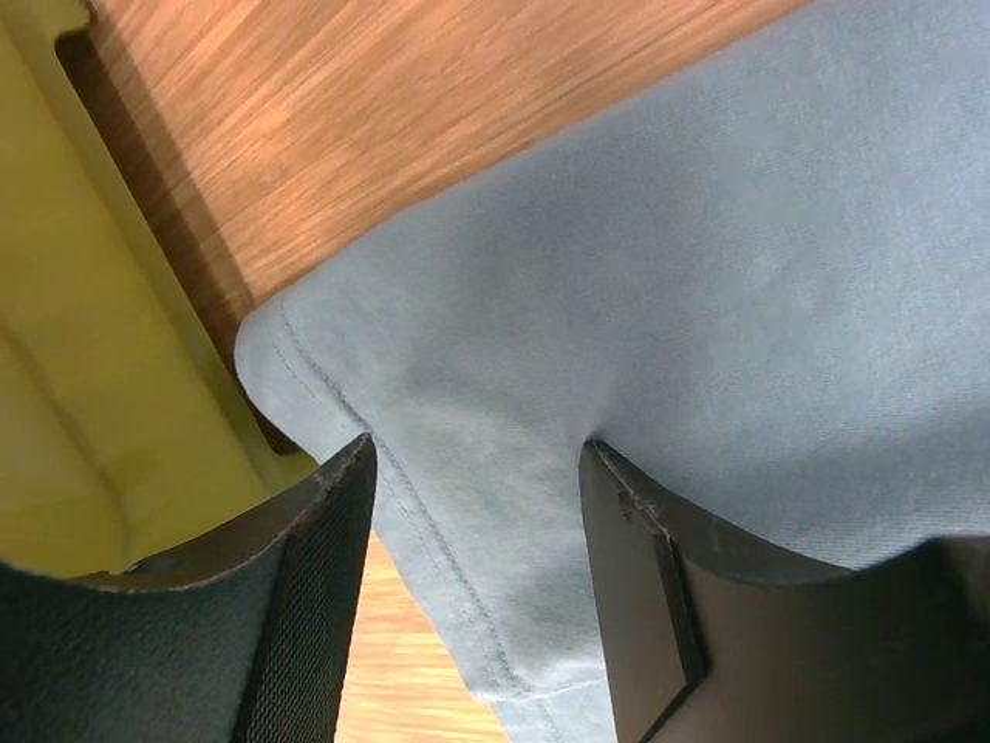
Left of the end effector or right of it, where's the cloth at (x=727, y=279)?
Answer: right
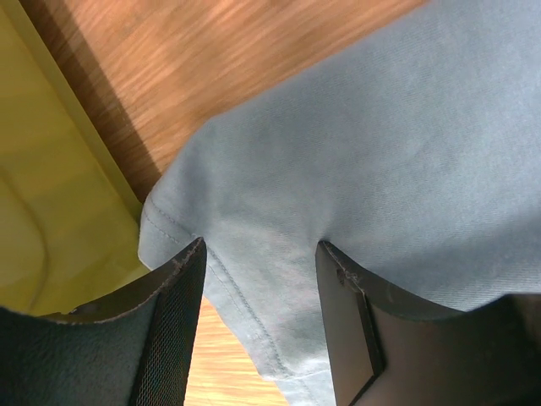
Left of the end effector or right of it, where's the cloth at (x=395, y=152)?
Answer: right
